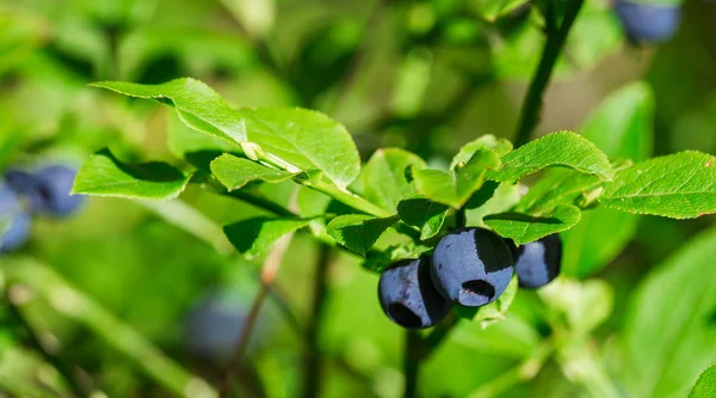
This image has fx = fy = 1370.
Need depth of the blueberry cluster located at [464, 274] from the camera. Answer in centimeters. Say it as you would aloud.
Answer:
fourteen centimetres
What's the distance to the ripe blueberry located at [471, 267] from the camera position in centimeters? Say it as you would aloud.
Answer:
fourteen centimetres
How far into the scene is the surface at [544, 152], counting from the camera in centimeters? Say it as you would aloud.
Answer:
thirteen centimetres
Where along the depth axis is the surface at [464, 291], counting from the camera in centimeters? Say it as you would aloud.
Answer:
fourteen centimetres
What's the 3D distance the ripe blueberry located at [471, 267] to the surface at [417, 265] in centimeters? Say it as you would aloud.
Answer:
one centimetre
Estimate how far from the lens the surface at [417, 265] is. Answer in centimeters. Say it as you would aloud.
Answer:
fourteen centimetres
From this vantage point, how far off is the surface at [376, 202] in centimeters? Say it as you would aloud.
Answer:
fifteen centimetres
